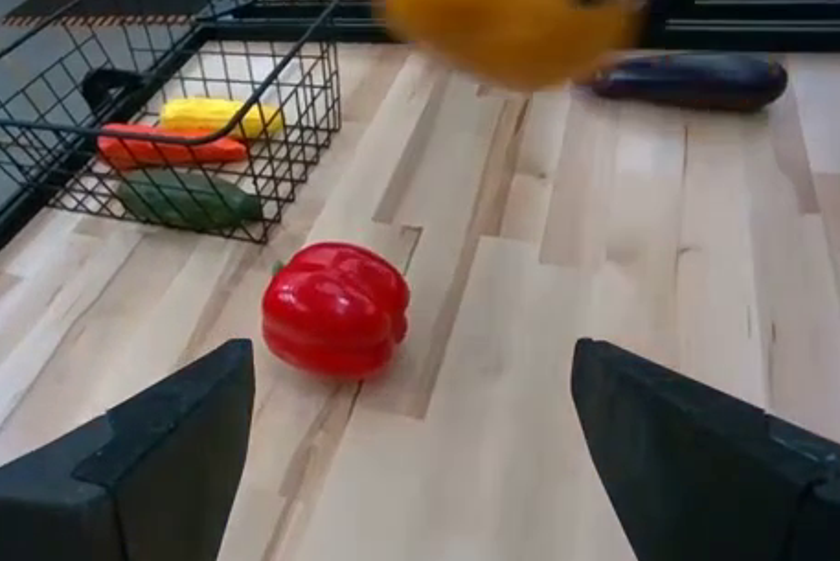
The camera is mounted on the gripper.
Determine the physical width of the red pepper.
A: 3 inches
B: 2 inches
A
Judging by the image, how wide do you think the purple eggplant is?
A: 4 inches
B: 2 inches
B
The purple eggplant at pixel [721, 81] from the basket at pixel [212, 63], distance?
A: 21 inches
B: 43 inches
A
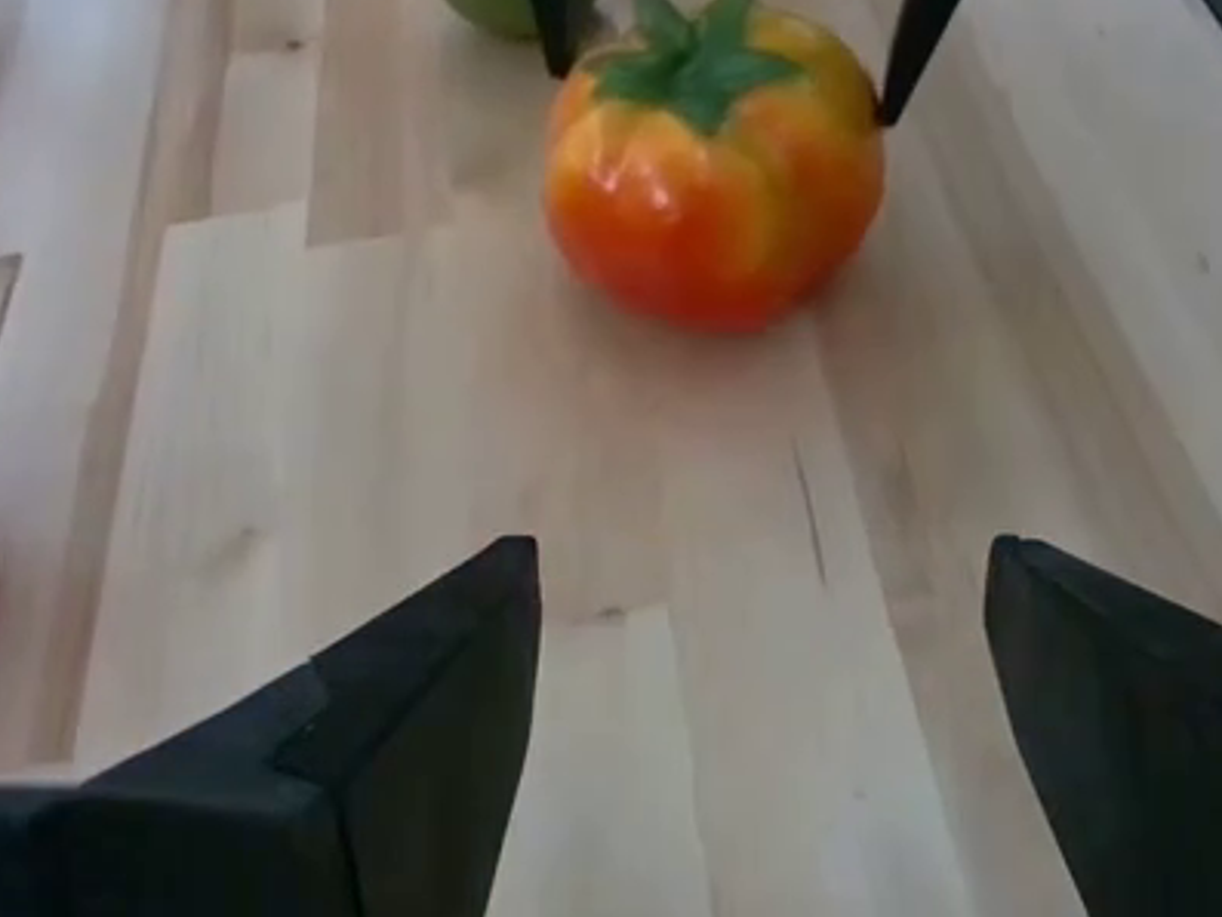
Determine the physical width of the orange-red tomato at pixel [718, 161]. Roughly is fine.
3 inches
